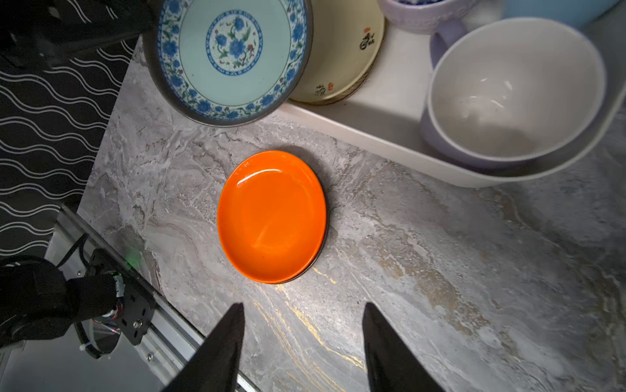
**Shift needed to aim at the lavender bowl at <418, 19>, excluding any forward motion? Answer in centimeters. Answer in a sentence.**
You'd go 11.1 cm right and 12.9 cm up.

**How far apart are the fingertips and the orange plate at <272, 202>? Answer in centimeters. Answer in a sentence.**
The gap is 20.4 cm.

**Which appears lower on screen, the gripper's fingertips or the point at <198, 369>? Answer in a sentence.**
The point at <198, 369> is lower in the image.

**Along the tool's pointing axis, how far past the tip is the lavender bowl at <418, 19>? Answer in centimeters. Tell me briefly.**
18.5 cm along the approach axis.

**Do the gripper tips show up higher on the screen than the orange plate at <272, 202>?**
No.

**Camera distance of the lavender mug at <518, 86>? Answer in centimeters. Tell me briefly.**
Maybe 17.4 cm.

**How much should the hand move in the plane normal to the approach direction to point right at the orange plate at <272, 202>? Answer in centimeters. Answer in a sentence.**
Move the gripper 3.6 cm left and 5.6 cm down.

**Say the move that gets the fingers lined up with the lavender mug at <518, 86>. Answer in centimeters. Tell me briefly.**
Approximately 17.5 cm right and 7.8 cm up.

